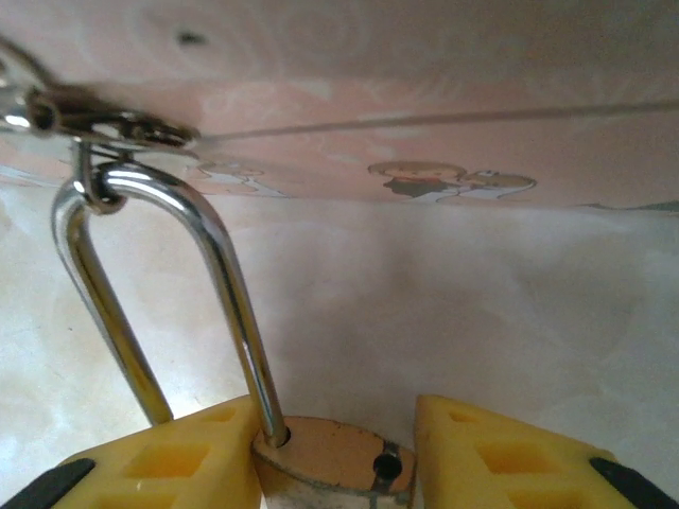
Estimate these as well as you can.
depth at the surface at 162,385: 0.11 metres.
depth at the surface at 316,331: 0.10 metres.
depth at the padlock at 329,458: 0.08 metres.
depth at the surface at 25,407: 0.11 metres.
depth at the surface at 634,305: 0.09 metres.
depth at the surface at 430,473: 0.08 metres.
